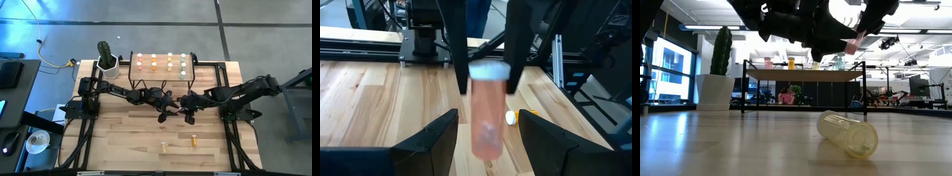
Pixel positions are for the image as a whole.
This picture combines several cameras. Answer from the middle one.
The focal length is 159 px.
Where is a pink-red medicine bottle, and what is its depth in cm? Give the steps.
Pixel: (487, 121)
Edge pixels: (489, 59), (489, 159)
Span in the image = 159 - 59 = 100 px
Actual span ≈ 6.9 cm
Distance = focal length · actual span / span in the image = 159 · 6.9 / 100 = 11.0 cm
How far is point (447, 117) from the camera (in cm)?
8.9
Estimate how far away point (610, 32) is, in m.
0.516
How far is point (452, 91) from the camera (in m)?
0.355
